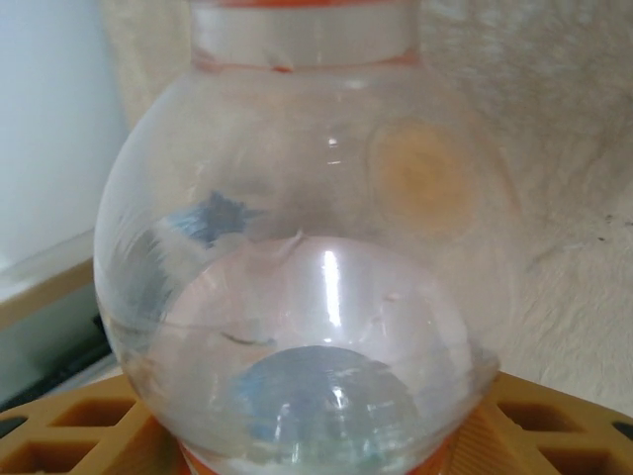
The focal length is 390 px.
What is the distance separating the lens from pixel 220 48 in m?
0.180

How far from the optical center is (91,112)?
450 millimetres

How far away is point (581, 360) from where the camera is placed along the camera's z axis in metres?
0.124

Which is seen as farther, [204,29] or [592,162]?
[204,29]

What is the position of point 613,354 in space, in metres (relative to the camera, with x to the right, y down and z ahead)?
(0.089, 0.035, 0.114)

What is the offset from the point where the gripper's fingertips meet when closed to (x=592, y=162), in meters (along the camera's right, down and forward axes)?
(0.068, -0.052, 0.001)

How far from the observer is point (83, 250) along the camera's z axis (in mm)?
609

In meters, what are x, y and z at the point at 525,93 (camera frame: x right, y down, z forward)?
(0.054, -0.036, 0.099)

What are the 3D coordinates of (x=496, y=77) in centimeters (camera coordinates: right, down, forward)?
(4.8, -4.2, 10.2)

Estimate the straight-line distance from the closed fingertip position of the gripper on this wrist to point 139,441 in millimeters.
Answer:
44

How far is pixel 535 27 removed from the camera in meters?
0.090

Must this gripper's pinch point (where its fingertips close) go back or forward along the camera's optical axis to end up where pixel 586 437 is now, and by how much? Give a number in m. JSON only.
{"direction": "back", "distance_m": 0.035}

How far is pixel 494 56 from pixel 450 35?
14 millimetres

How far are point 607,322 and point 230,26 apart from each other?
0.575 ft

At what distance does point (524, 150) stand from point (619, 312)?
52 millimetres

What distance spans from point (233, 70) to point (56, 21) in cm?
30.1

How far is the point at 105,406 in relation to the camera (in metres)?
0.072

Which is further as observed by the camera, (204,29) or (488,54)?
(204,29)

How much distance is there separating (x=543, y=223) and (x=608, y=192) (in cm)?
1.9

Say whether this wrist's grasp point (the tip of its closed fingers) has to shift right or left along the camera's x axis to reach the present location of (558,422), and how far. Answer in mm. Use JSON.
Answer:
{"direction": "right", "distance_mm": 42}

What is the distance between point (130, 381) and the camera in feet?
0.249

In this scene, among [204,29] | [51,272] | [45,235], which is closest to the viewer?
[204,29]

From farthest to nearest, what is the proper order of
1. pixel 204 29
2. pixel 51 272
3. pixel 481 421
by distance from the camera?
pixel 51 272 → pixel 204 29 → pixel 481 421

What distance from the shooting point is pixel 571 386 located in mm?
131

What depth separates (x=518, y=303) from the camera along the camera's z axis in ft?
0.428

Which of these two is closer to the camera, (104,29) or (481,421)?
(481,421)

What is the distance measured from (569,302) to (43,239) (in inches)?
24.58
